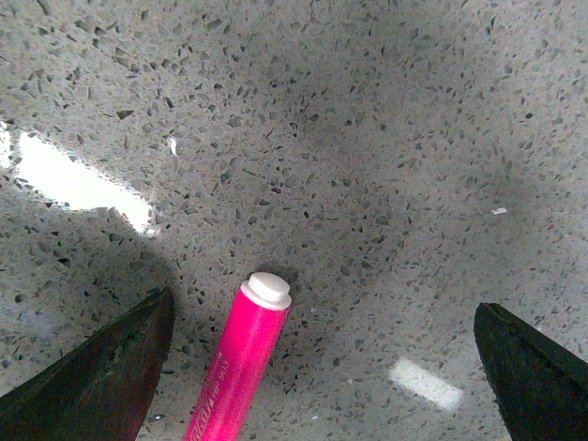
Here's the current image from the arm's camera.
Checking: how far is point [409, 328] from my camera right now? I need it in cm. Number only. 12.5
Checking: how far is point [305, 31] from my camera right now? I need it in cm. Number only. 9.6
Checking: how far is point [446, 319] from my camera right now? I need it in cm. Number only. 12.8
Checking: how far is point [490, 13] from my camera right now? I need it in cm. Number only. 10.9
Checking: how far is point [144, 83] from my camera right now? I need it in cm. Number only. 8.8
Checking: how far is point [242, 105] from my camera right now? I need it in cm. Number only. 9.5
